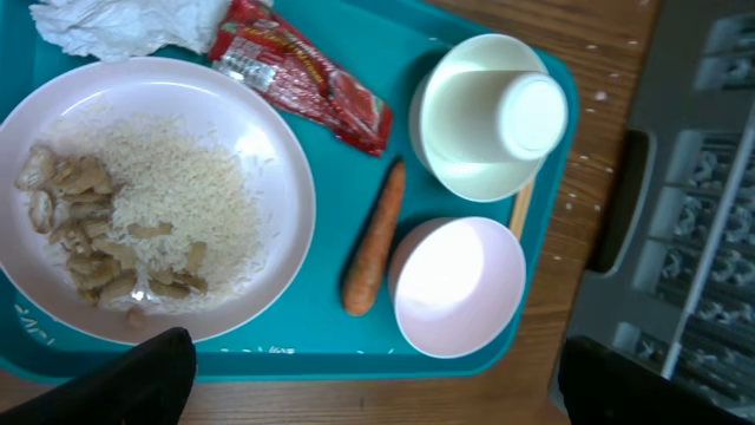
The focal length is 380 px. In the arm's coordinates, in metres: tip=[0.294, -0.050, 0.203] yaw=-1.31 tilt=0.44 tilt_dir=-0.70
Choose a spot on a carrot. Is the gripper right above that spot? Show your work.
Carrot: at (362, 282)
Spot straight below the gripper: (276, 204)
Error right in the picture ≈ 0.059 m
Error up in the picture ≈ -0.061 m
Picture right, in the arm's axes = (cos(yaw), sin(yaw)) = (cos(-1.31), sin(-1.31)) = (0.258, -0.966)
Picture up, in the arm's axes = (-sin(yaw), cos(yaw)) = (0.966, 0.258)
Move = error right × picture right + error up × picture up = 0.059 × (0.258, -0.966) + (-0.061) × (0.966, 0.258) = (-0.044, -0.073) m
Goal = tip + move = (0.294, -0.050) + (-0.044, -0.073) = (0.250, -0.123) m
Length of the move = √((-0.044)² + (-0.073)²) = 0.085 m
Lined up (within 0.02 m)? 0.085 ≥ 0.02, so no
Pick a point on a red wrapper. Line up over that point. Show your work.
Red wrapper: at (263, 53)
Spot straight below the gripper: (276, 204)
Error right in the picture ≈ -0.005 m
Error up in the picture ≈ 0.101 m
Picture right, in the arm's axes = (cos(yaw), sin(yaw)) = (cos(-1.31), sin(-1.31)) = (0.258, -0.966)
Picture up, in the arm's axes = (-sin(yaw), cos(yaw)) = (0.966, 0.258)
Move = error right × picture right + error up × picture up = -0.005 × (0.258, -0.966) + 0.101 × (0.966, 0.258) = (0.096, 0.031) m
Goal = tip + move = (0.294, -0.050) + (0.096, 0.031) = (0.390, -0.019) m
Length of the move = √(0.096² + 0.031²) = 0.101 m
Already lined up (within 0.02 m)? 0.101 ≥ 0.02, so no
